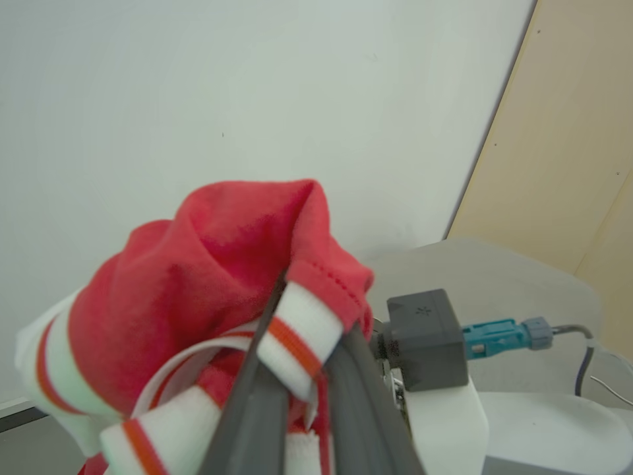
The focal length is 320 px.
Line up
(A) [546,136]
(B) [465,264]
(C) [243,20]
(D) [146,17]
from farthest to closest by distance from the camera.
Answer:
(A) [546,136] > (B) [465,264] > (C) [243,20] > (D) [146,17]

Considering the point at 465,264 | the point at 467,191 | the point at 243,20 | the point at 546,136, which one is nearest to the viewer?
the point at 243,20

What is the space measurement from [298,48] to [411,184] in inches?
29.53

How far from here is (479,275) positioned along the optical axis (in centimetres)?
98.2

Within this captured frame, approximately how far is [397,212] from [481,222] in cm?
50.1

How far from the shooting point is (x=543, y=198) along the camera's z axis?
1373 mm

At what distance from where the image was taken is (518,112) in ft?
4.57

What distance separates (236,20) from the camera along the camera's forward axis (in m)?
0.61

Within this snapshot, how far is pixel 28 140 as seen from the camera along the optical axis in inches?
17.76

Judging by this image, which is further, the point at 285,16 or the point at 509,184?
the point at 509,184

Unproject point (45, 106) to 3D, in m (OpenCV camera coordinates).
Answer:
(-0.405, -0.198, 0.453)

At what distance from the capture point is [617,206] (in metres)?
1.21

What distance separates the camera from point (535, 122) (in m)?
1.36

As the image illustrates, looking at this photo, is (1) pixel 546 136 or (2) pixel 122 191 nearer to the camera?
(2) pixel 122 191

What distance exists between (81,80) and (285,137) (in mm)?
434

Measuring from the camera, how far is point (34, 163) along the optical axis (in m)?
0.47

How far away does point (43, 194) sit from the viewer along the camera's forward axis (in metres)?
0.49

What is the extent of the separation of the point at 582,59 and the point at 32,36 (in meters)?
1.64

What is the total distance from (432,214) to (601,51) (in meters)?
0.84

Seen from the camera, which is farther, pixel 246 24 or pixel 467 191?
pixel 467 191

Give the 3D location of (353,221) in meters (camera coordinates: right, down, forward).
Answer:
(0.130, -0.055, 1.136)

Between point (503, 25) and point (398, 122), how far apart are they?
69.2cm

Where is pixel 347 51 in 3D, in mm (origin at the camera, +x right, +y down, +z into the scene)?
(78, -475, 837)
